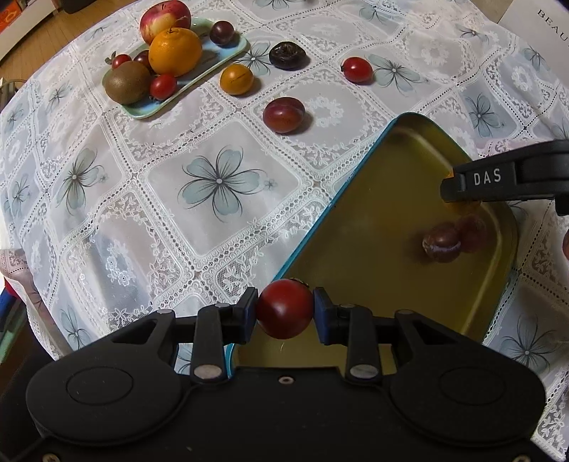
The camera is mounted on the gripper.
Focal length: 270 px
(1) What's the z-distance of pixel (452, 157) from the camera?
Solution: 24.2 cm
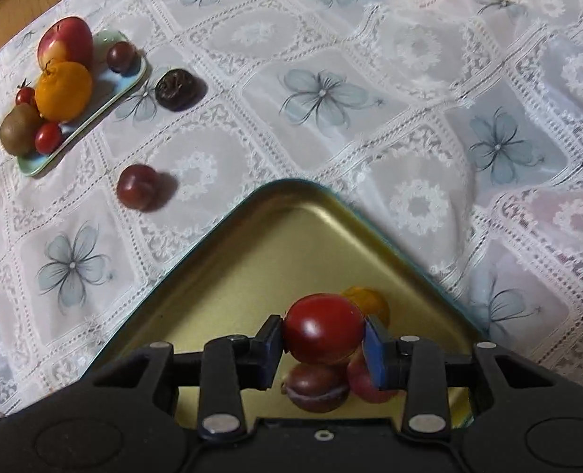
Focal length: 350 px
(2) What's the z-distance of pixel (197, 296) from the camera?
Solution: 24.5 cm
